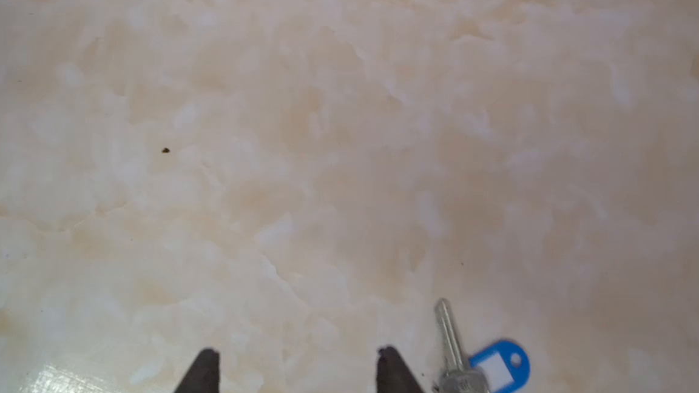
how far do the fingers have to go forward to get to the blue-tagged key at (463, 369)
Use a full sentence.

Measured along the approach axis, the fingertips are short of the blue-tagged key at (463, 369) by 7.8 cm.

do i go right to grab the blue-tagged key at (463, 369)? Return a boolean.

True

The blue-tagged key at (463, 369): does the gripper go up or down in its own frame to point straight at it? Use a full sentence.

In the end effector's frame, pointing straight at the blue-tagged key at (463, 369) requires the gripper to move down.

